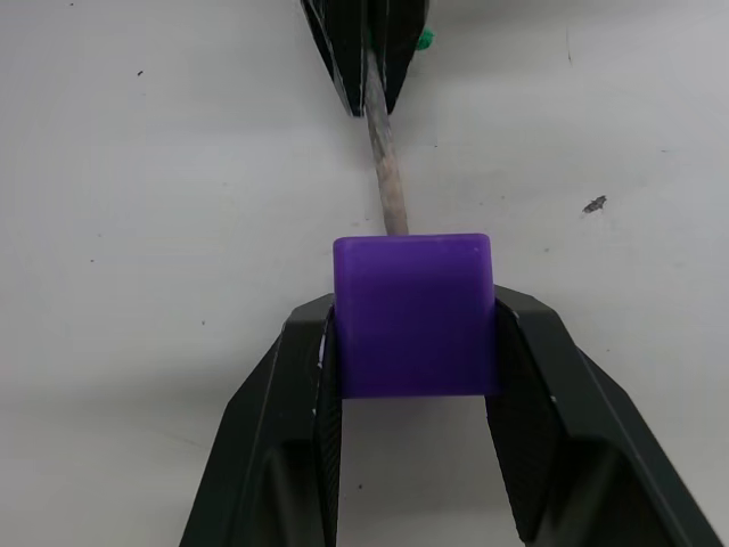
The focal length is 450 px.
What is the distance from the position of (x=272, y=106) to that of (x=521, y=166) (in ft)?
0.214

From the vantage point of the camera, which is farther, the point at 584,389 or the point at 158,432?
the point at 158,432

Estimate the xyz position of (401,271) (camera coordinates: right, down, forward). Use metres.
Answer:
(0.007, 0.000, 0.080)

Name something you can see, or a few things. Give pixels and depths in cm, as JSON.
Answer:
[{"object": "purple block", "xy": [414, 312], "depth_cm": 7.9}]

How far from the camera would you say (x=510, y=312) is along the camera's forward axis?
0.251 ft

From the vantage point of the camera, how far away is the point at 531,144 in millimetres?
115

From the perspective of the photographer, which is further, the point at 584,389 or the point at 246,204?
the point at 246,204

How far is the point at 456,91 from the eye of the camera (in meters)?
0.115

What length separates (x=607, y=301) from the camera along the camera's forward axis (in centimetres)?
10.6

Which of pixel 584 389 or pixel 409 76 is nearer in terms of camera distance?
pixel 584 389

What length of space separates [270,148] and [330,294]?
0.139ft

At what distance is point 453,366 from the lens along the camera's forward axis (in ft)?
0.251

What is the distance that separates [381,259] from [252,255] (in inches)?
1.59

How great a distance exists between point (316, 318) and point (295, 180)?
0.044 metres

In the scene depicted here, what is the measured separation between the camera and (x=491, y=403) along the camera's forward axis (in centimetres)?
8.3

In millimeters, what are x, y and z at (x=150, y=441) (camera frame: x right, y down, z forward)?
(-47, 37, 96)

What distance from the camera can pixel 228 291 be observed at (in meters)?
0.106

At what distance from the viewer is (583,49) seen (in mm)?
122
